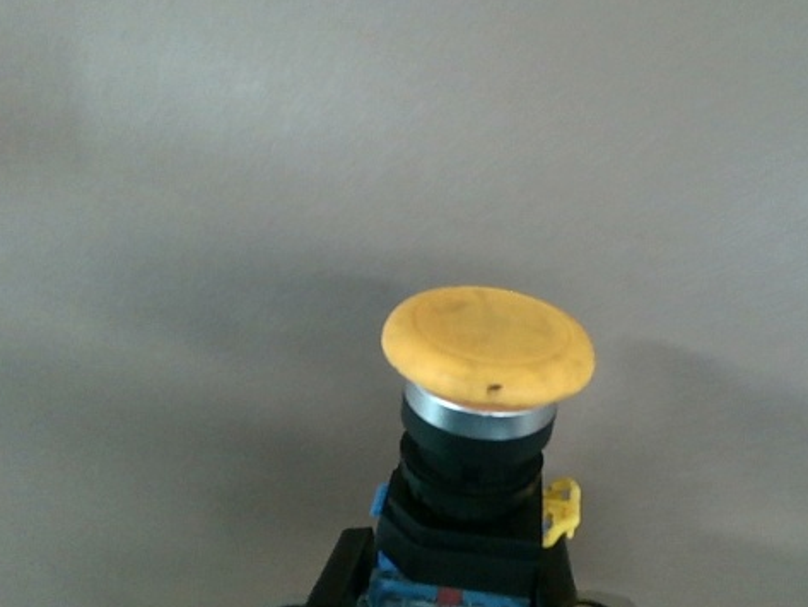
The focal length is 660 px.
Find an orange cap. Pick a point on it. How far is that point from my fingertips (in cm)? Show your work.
Where the fingertips would meet: at (452, 561), depth: about 16.4 cm
Orange cap: at (489, 347), depth: about 12.4 cm
Forward = object depth - fingertip depth = 12.4 - 16.4 = -4.0 cm
Right of the fingertips: about 1.0 cm
Down from the fingertips: about -5.5 cm
Total distance = sqrt(forward^2 + right^2 + down^2) = sqrt((-4.0)^2 + 1.0^2 + (-5.5)^2) = 6.9 cm
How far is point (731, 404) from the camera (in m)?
0.202
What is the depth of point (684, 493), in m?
0.207
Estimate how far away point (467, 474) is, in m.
0.126
